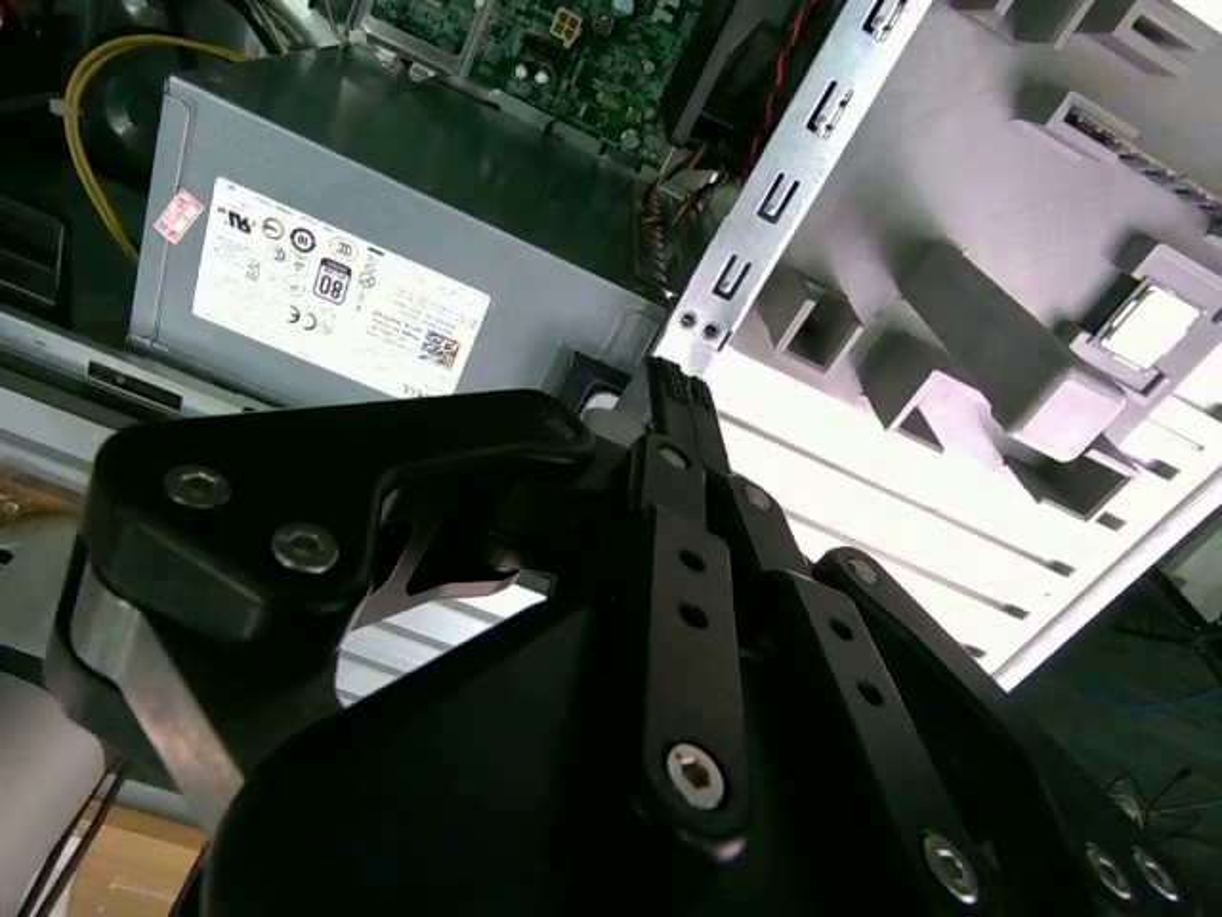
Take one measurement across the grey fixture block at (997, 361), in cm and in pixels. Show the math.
Real span ≈ 3.1 cm
Endpoints: (977, 386), (1035, 318)
Apparent span = √((1035 - 977)² + (386 - 318)²) = 89 px
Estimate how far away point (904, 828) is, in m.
0.07
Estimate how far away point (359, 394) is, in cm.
22.9
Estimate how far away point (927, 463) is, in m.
0.42
